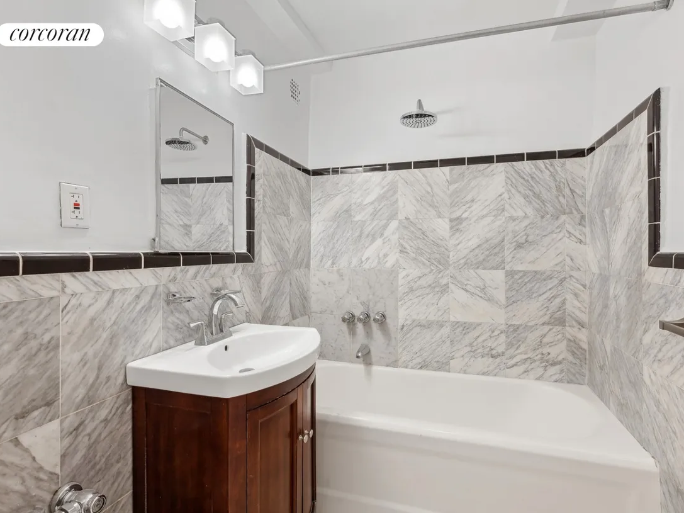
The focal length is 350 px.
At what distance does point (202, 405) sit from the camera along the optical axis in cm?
108

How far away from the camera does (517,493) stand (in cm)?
142

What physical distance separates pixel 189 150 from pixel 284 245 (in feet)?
2.99

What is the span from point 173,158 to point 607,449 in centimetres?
210

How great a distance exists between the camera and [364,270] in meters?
2.49

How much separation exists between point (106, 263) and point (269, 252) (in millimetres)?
1037

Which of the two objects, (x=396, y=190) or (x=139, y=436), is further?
(x=396, y=190)

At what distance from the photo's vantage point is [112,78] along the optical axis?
118cm

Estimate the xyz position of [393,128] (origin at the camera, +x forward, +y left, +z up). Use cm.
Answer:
(245, -37, 90)

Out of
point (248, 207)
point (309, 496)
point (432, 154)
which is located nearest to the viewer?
point (309, 496)

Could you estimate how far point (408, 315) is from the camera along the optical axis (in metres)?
2.39

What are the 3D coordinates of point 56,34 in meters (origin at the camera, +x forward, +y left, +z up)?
(1.01, 0.79, 0.62)

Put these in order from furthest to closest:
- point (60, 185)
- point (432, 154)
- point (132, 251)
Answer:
point (432, 154), point (132, 251), point (60, 185)

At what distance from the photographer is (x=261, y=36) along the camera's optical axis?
2.07m

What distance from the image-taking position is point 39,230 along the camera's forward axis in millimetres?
989

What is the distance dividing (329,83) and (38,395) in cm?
246

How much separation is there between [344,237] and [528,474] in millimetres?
1719

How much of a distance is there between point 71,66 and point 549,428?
2653mm

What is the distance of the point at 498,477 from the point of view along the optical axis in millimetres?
1449

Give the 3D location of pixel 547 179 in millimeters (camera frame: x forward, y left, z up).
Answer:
(2099, -1274, 479)

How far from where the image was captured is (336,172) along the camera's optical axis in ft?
8.49

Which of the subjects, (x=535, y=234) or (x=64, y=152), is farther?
(x=535, y=234)

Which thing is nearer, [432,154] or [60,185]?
[60,185]
